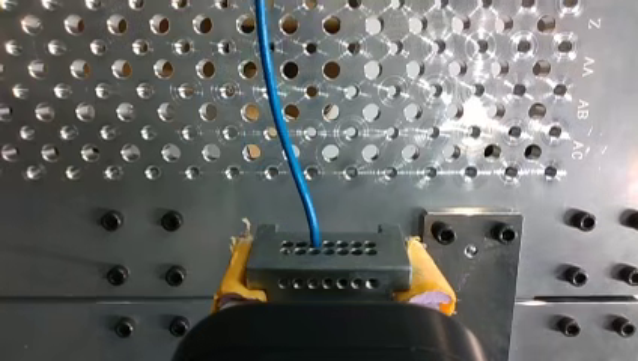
farther of the spot at pixel <519, 316> and the spot at pixel <36, 45> = spot at pixel <519, 316>
camera depth of the spot at pixel <98, 253> (cm) = 24
the spot at pixel <527, 286> camera depth (cm) = 25
distance from camera to the spot at pixel <431, 232> (cm) = 23
distance camera to the spot at pixel <607, 245> (cm) = 24
sensor-to-spot at pixel <530, 257> distance (cm) = 24
straight-line distance the spot at pixel <431, 232> to the spot at pixel <527, 286> (cm) = 6
